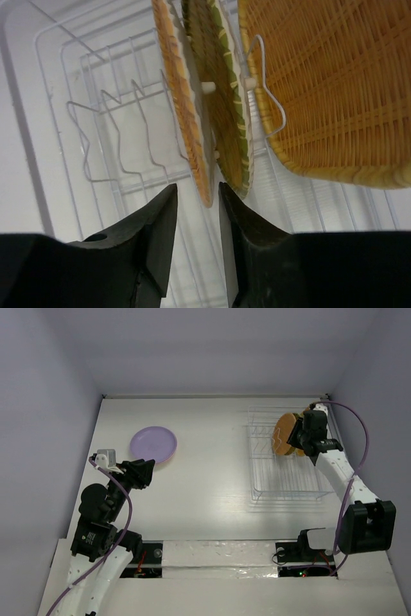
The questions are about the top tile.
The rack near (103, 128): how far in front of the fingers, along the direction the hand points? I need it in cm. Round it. 16
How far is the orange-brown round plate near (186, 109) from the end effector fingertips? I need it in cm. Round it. 5
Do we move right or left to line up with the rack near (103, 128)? left
